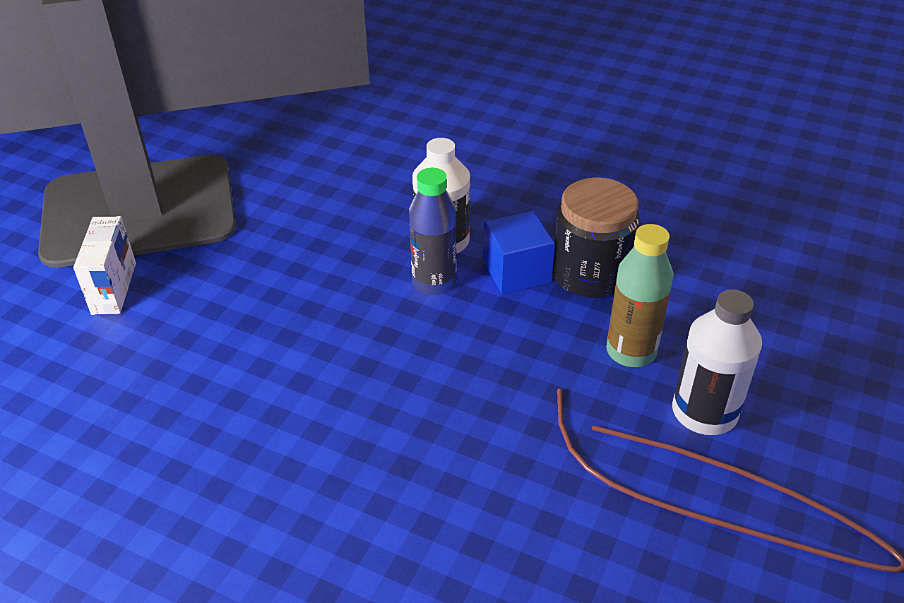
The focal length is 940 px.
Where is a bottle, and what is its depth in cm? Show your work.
Pixel: (640, 299)
Opposite edges: (614, 291), (668, 300)
Size in the image = √((668 − 614)² + (300 − 291)²) = 55 px
Actual size ≈ 5.0 cm
Distance = focal length × actual size / size in the image = 940 × 5.0 / 55 = 85.5 cm
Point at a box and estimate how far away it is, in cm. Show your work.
Pixel: (105, 265)
Opposite edges: (90, 311), (119, 216)
Size in the image = √((119 − 90)² + (311 − 216)²) = 99 px
Actual size ≈ 10.5 cm
Distance = focal length × actual size / size in the image = 940 × 10.5 / 99 = 99.7 cm
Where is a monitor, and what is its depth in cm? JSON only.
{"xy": [155, 73], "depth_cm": 101.0}
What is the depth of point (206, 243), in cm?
107.7
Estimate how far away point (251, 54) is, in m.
1.022
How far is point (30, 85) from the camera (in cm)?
98.4
